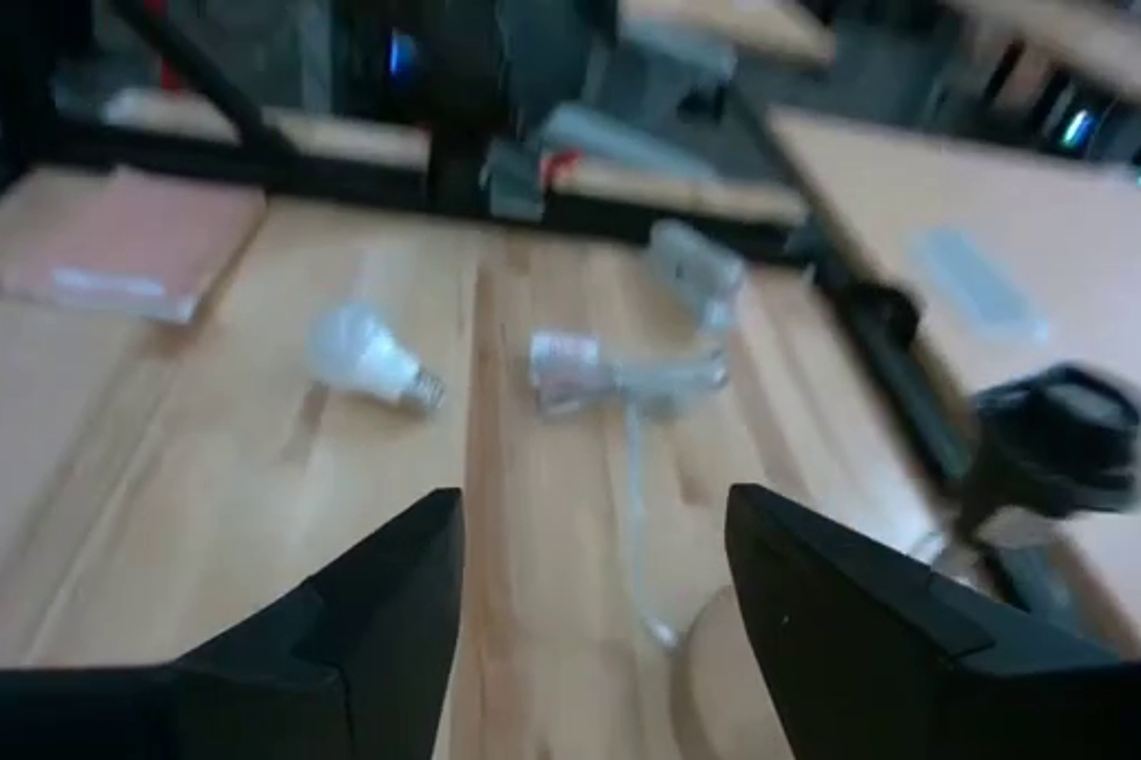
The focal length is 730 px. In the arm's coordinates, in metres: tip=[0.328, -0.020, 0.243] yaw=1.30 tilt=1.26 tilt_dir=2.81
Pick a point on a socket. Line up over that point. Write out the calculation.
Socket: at (1051, 439)
Going straight down, the gripper lands: below the image
Offset right in the image: about 0.149 m
Offset up in the image: about 0.086 m
Image right, in the arm's axes = (cos(yaw), sin(yaw)) = (cos(1.30), sin(1.30)) = (0.267, 0.964)
Image up, in the arm's axes = (-sin(yaw), cos(yaw)) = (-0.964, 0.267)
Move = offset right * image right + offset up * image up = 0.149 * (0.267, 0.964) + 0.086 * (-0.964, 0.267) = (-0.043, 0.167) m
Target = tip + move = (0.328, -0.020) + (-0.043, 0.167) = (0.285, 0.147) m
Distance to move = sqrt((-0.043)^2 + 0.167^2) = 0.172 m
Lined up before moving (within 0.02 m)? 0.172 >= 0.02, so no
